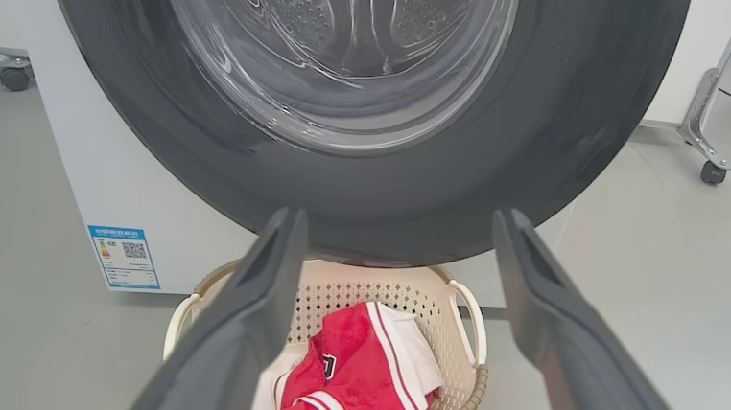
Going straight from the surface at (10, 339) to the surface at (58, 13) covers 0.356 m.
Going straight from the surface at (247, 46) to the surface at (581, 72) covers 0.314 m.
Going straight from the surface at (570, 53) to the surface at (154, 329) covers 0.541 m.
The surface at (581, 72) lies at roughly 0.271 m from the camera.
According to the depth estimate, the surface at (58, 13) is 0.439 m from the camera.
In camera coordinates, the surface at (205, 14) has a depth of 0.436 m.
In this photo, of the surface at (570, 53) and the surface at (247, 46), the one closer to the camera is the surface at (570, 53).
